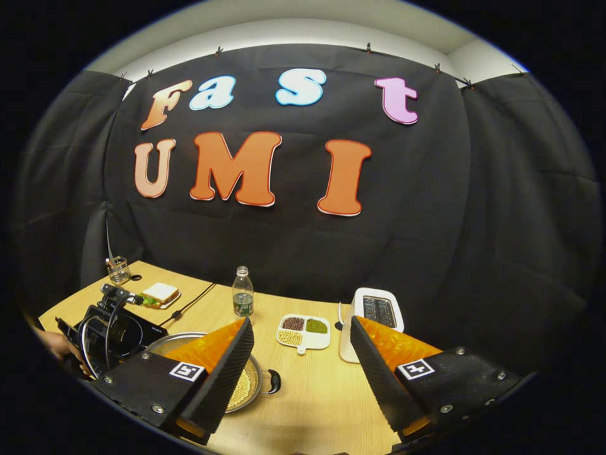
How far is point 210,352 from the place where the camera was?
84 mm

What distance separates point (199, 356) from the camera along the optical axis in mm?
77

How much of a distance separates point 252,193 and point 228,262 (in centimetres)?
33.5

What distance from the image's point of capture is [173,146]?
26.24 inches

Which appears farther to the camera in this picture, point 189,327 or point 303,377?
point 189,327

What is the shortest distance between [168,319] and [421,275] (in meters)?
0.96

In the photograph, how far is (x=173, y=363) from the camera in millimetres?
59

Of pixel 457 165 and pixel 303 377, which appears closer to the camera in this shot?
pixel 303 377

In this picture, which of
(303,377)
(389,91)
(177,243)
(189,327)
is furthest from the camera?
(177,243)

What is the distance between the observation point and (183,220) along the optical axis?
741 mm

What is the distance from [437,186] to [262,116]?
73.8 centimetres

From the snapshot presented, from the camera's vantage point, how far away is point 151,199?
2.383 feet

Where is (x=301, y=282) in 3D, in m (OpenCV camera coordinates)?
(-0.006, 0.250, 0.779)

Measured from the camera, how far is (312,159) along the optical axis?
0.67 m

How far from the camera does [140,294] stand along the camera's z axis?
0.47m

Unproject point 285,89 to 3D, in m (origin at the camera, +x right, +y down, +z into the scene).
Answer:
(-0.068, -0.619, 0.619)

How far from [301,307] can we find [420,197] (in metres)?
0.64
